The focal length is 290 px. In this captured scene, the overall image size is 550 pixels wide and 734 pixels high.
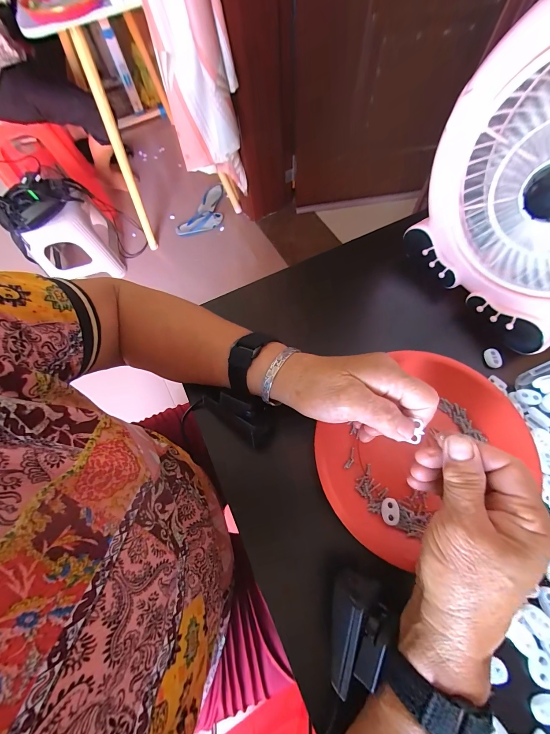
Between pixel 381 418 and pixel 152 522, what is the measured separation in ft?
0.685

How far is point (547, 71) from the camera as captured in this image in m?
0.252

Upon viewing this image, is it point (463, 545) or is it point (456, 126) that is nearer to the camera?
point (463, 545)

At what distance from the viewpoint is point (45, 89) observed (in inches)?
40.78

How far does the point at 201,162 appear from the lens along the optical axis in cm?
114.8

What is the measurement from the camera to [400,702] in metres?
0.172

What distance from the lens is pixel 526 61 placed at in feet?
0.707

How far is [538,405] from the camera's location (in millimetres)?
291

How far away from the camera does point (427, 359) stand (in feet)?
0.992

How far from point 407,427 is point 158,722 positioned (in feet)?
0.799

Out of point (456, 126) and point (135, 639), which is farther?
point (456, 126)

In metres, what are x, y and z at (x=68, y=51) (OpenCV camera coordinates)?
(-0.780, -1.187, 1.080)

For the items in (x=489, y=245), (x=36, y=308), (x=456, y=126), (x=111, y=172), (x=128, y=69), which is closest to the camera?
(x=36, y=308)

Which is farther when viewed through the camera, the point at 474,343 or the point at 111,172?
the point at 111,172

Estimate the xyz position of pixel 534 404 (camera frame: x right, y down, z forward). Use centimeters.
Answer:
(26.4, 3.8, 29.1)

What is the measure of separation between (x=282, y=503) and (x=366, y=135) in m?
1.560

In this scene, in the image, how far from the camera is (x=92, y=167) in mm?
1471

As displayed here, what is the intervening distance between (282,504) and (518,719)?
249mm

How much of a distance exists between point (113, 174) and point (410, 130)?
4.798ft

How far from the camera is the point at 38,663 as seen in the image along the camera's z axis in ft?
0.491

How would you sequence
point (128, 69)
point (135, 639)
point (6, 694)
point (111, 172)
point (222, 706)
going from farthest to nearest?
1. point (128, 69)
2. point (111, 172)
3. point (222, 706)
4. point (135, 639)
5. point (6, 694)

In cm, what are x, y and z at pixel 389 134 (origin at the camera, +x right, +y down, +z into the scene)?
(51.0, -103.4, 127.7)

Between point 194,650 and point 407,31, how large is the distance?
1.520m
